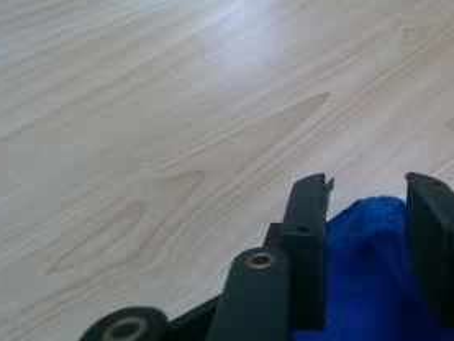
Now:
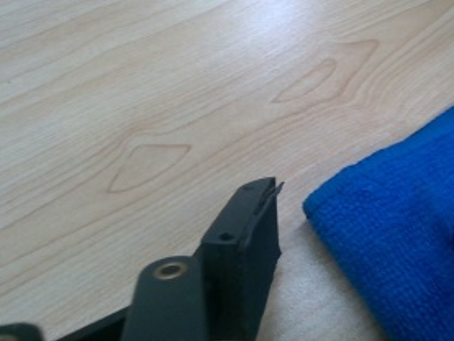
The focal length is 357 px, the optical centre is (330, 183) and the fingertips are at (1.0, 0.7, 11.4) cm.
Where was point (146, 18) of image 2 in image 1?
out of view
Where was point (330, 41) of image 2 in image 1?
[145, 177]
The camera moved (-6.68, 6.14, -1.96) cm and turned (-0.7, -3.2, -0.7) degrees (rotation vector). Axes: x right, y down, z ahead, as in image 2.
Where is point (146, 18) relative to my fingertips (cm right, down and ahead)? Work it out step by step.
In image 1: out of view, so can't triangulate
Depth by eye ≈ 16.3 cm
Right of the camera = (x - centre x) · depth / focal length = (146 - 330) · 16.3 / 357 = -8.4 cm
Down from the camera = (y - centre y) · depth / focal length = (18 - 183) · 16.3 / 357 = -7.5 cm
From the fingertips = (right, down, depth) - fingertips = (-8.4, -7.5, 16.3) - (1.0, 0.7, 11.4) = (-9.4, -8.2, 4.9) cm
Would the fingertips close on that exact spot? no
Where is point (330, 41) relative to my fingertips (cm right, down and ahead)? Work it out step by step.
In image 1: (145, 177)
Lens distortion: small
With the camera's turn undone = (145, 177) rotated by (0.7, 3.2, 0.7) degrees = (170, 171)
Parallax in x = 170 - 330 = -160 px
Pixels from centre = 170 - 330 = -160 px
Depth = (focal length · move right - pixels from centre · move ahead) / parallax = (357 · (-6.68) - (-160) · (-1.96)) / (-160) = (-2384.76 - 313.6) / (-160) = -2698.36 / (-160) = 16.9 cm
Right of the camera = (x - centre x) · depth / focal length = (330 - 330) · 16.9 / 357 = 0.0 cm
Down from the camera = (y - centre y) · depth / focal length = (41 - 183) · 16.9 / 357 = -6.7 cm
From the fingertips = (right, down, depth) - fingertips = (0.0, -6.7, 16.9) - (1.0, 0.7, 11.4) = (-1.0, -7.4, 5.5) cm
Would the fingertips close on that exact spot? no
